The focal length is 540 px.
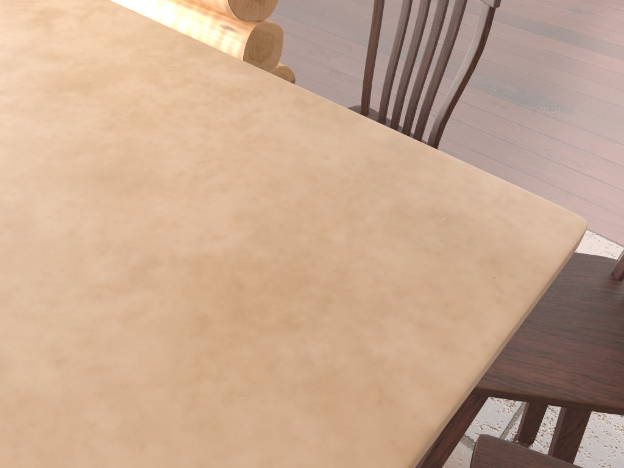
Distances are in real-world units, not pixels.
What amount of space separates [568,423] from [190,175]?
3.19 ft

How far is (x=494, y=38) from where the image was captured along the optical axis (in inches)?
152

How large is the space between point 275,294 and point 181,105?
0.47 m

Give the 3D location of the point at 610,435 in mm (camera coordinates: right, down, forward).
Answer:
(1006, 678, 1819)

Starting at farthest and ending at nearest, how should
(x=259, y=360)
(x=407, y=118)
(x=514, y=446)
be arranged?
1. (x=407, y=118)
2. (x=514, y=446)
3. (x=259, y=360)

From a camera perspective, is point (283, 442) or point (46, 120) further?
point (46, 120)

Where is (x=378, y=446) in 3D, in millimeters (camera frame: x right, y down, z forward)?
(65, 209, 532)

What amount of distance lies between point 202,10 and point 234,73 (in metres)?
2.46

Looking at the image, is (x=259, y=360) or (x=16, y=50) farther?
(x=16, y=50)

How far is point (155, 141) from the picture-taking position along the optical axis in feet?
2.94

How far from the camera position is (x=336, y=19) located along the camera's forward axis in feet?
13.5

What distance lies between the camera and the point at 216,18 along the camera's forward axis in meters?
3.16

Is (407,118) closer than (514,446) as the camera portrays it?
No

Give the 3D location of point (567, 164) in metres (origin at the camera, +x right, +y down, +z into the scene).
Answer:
(1.34, -0.36, 2.84)

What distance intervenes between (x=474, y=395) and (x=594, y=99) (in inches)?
109

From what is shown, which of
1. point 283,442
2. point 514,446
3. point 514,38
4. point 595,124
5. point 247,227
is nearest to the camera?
point 283,442

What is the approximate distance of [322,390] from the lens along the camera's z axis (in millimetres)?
574

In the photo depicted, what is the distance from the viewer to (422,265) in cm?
70

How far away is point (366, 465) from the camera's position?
1.70 feet

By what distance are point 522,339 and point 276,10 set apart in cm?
380

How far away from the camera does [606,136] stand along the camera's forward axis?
3.01 metres

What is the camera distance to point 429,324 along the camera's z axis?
2.07 ft

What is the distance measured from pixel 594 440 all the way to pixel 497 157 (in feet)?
5.08
